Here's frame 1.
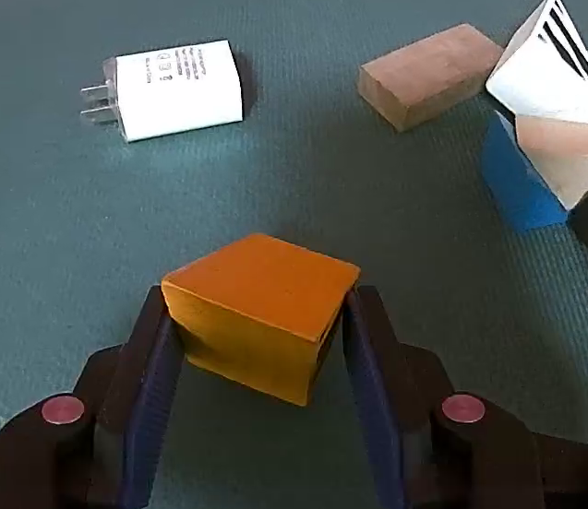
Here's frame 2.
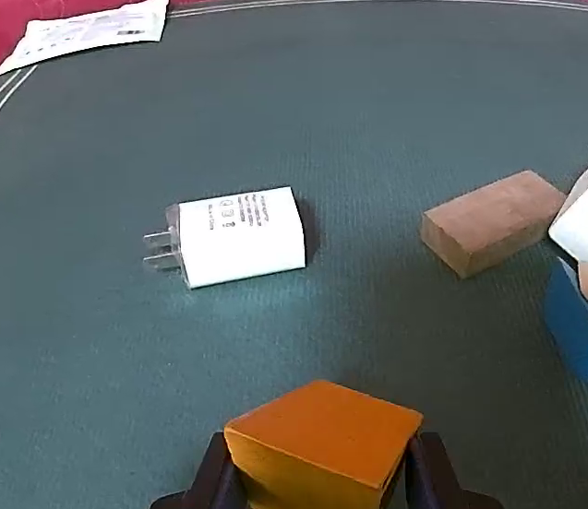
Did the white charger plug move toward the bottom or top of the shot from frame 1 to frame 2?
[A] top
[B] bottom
[B]
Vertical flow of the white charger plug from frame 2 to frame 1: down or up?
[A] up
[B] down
[A]
